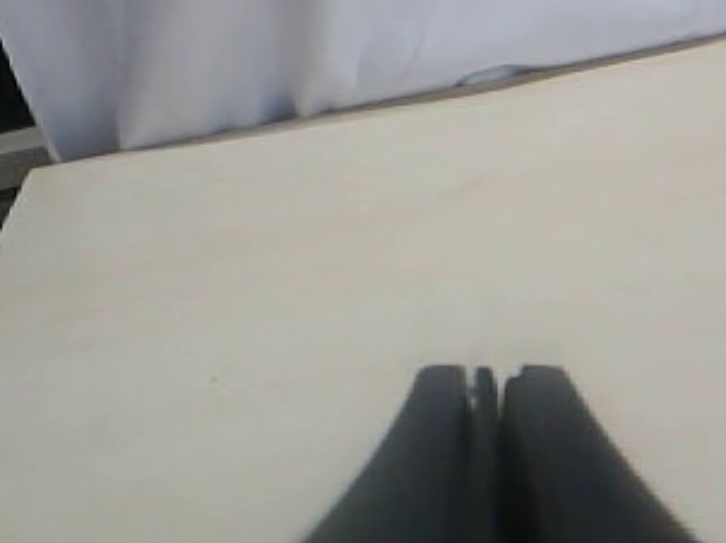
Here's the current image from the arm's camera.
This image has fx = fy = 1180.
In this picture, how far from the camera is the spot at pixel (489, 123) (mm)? Maybe 640 mm.
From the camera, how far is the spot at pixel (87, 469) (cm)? It's 47.6 cm away.
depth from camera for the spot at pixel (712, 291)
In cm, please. Its depth is about 46.4 cm.
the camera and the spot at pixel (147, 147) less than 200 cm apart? Yes
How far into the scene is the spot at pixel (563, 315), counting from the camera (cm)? Roughly 47.8 cm.
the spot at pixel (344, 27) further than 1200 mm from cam No
